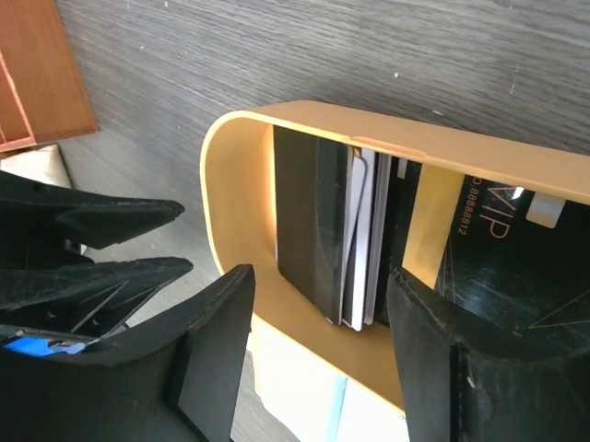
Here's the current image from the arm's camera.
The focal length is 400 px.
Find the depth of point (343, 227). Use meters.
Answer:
About 0.155 m.
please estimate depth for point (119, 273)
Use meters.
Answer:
About 0.235 m.
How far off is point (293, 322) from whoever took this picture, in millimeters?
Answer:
About 186 mm.
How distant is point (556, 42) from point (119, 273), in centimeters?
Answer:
About 23.0 cm.
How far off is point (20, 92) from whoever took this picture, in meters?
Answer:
About 0.312 m.
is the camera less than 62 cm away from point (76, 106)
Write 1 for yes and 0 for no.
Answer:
1
